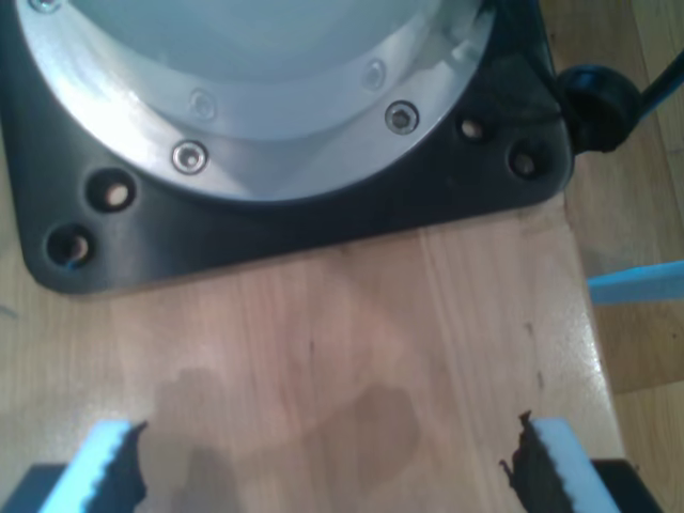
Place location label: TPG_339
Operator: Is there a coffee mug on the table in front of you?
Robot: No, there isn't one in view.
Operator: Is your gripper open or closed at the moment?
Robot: It's open.
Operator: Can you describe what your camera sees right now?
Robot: A black plate with rounded corners and several holes sits on a light wooden surface, with a shiny round metal part fastened to it by screws. A black cable runs off at the right, near a thin blue object beyond the table's edge. Two gripper fingertips with light-coloured, ragged-edged pads show at the bottom corners.
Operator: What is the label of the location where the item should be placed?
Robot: TPG_339
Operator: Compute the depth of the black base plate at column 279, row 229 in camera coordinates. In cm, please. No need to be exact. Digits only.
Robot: 16
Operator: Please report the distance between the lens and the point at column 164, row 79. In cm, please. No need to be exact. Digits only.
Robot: 11
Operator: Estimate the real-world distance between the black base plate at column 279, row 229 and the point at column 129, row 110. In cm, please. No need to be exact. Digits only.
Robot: 5
